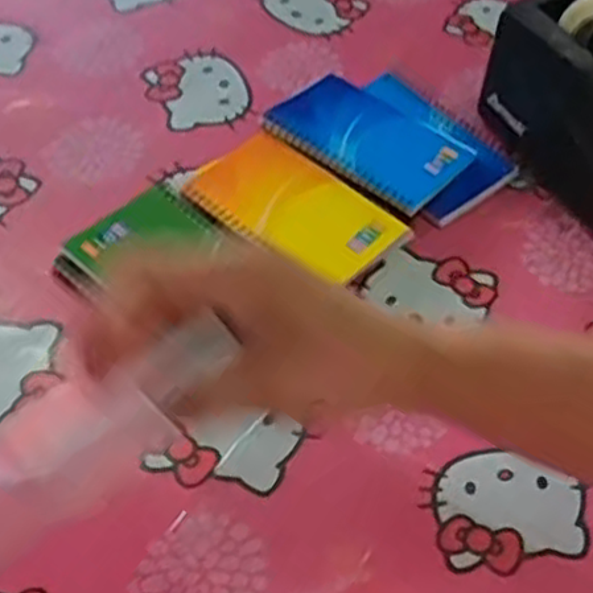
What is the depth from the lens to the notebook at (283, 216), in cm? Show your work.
Edge pixels: (211, 161), (370, 267)
Physical span across the line of sight ≈ 12.5 cm
Span in the image = √((370 − 211)² + (267 − 161)²) = 191 px
Focal length ≈ 870 px
Distance from the camera = focal length × physical span ÷ span in the image = 870 × 12.5 ÷ 191 = 56.9 cm
